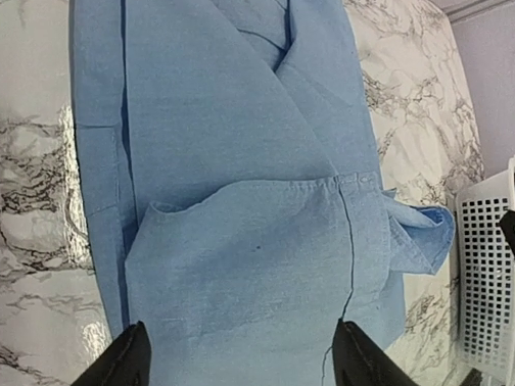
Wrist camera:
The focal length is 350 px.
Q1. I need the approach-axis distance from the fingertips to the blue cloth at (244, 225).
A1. 10.6 centimetres.

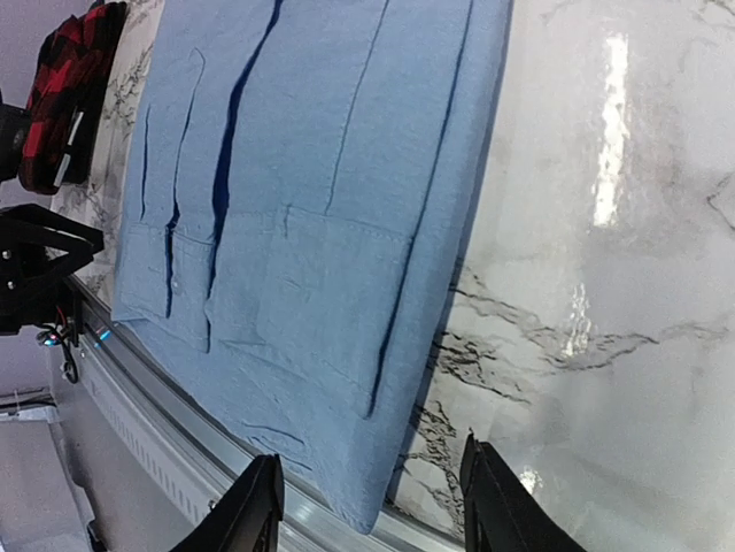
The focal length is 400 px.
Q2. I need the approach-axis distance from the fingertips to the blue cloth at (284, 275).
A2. 7.1 centimetres.

